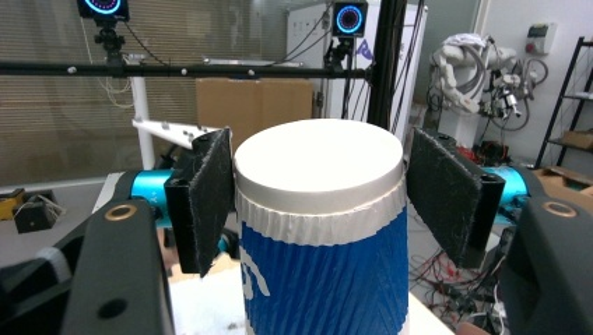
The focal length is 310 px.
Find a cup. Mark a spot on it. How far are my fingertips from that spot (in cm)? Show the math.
Where the fingertips would meet: at (320, 184), depth ≈ 11.2 cm
Cup: at (322, 231), depth ≈ 8.0 cm
Forward = object depth − fingertip depth = 8.0 − 11.2 = -3.2 cm
Right of the fingertips ≈ -0.2 cm
Down from the fingertips ≈ 1.0 cm
Straight-line distance = √(forward² + right² + down²) = √((-3.2)² + (-0.2)² + 1.0²) = 3.4 cm
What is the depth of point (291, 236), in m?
0.082
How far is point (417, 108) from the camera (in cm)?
299.3
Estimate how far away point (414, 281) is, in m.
1.578
